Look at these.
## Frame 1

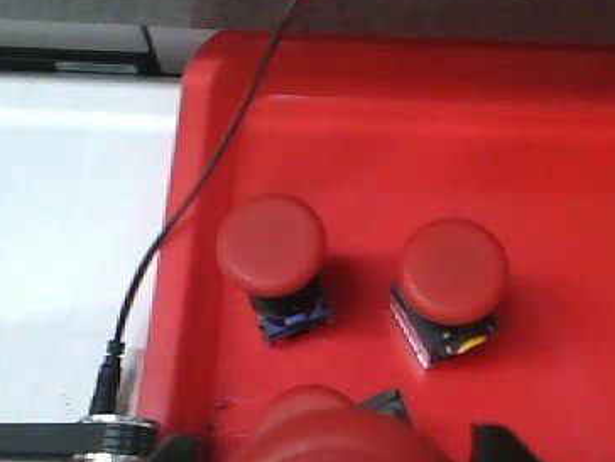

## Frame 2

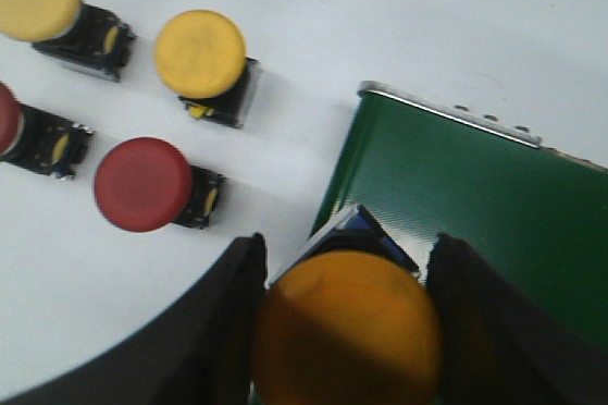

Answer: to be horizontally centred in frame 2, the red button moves right.
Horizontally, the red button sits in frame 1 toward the right.
